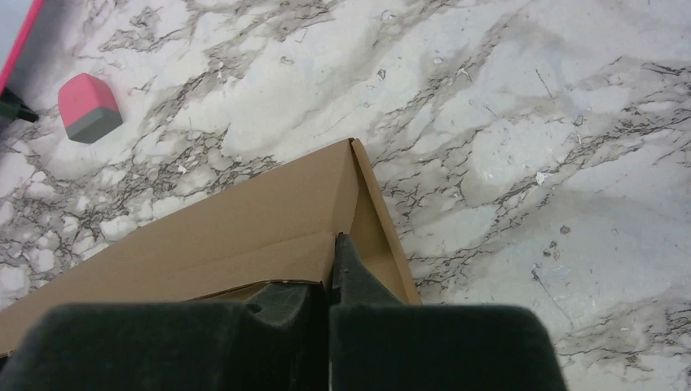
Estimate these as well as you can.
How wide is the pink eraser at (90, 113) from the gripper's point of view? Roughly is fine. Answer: 0.05 meters.
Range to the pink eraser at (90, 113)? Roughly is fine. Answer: 0.30 meters.
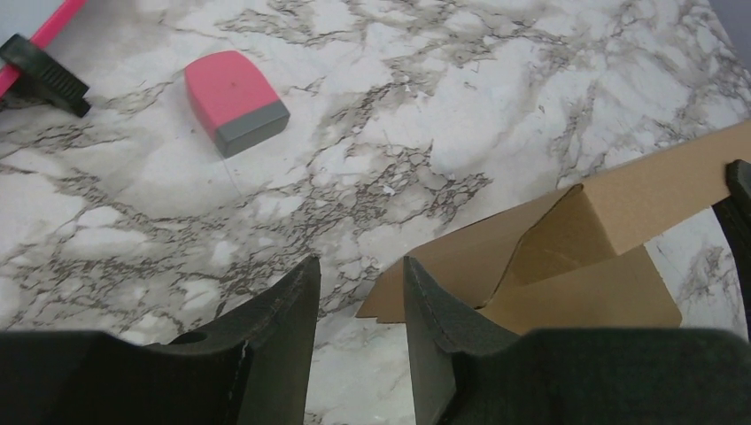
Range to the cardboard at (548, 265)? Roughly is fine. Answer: 0.16 meters.
